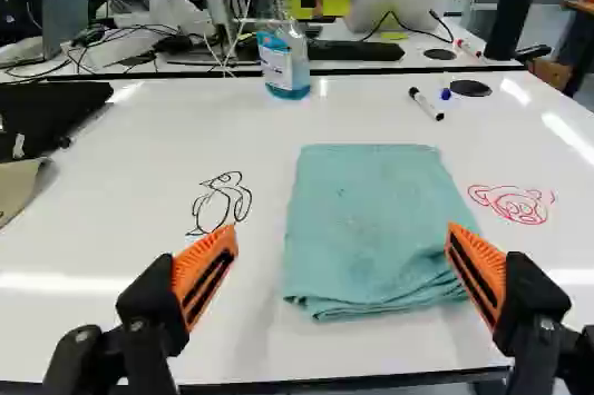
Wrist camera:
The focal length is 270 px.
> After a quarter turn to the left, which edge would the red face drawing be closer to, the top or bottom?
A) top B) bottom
A
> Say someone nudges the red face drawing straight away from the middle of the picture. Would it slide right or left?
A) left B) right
B
